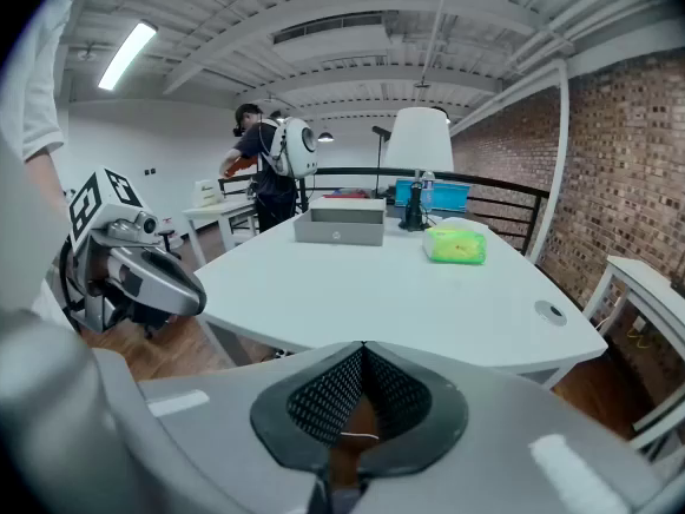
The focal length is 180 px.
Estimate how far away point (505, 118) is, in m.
2.416
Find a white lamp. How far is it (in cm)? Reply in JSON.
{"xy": [420, 140], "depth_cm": 42.1}
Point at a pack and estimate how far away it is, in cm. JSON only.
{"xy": [458, 244], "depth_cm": 35.9}
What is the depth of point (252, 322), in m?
0.217
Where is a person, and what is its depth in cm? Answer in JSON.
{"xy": [267, 176], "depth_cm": 117.6}
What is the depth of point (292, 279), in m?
0.317
